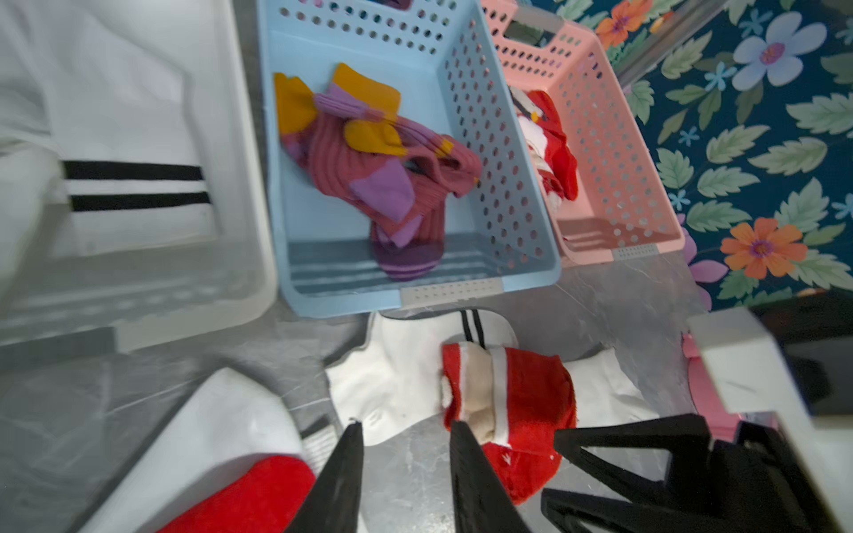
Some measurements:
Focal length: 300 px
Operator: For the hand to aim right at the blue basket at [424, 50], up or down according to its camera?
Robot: up
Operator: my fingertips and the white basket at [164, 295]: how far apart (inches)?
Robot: 7.8
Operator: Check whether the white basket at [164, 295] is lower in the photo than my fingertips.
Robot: No
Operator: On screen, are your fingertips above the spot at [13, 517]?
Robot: Yes
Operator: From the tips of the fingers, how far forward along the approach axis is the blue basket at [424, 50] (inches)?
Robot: 13.9
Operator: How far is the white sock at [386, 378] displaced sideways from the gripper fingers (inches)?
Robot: 0.8 left
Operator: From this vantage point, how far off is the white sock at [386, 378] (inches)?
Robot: 9.4
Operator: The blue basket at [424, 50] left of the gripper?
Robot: No
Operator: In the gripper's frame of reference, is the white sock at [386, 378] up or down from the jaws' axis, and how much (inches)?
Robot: 3.7 down
